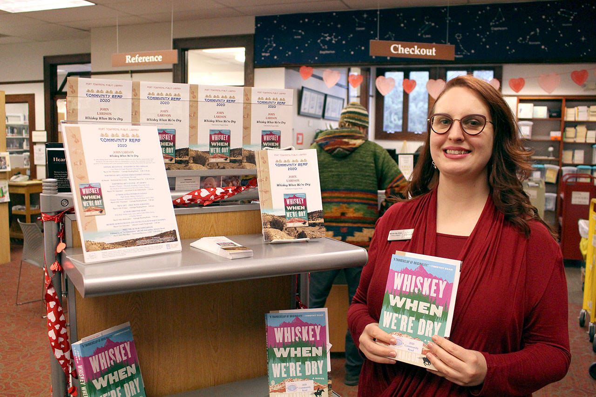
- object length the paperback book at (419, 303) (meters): 0.21
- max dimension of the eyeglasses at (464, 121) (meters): 0.13
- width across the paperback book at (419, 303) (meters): 0.13
